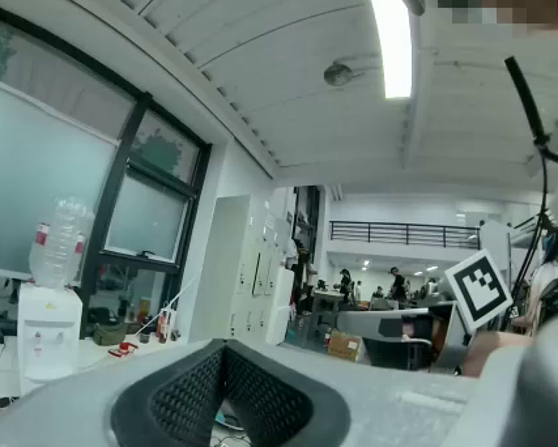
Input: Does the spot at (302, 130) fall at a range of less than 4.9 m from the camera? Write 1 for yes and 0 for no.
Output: 1
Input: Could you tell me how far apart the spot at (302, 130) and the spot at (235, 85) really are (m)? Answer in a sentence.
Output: It comes to 0.97 m.
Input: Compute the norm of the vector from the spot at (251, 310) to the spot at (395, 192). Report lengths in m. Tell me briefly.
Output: approx 8.06 m
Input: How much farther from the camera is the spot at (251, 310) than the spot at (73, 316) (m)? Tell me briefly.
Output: Looks like 1.27 m.
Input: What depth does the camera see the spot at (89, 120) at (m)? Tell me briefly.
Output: Approximately 1.01 m.
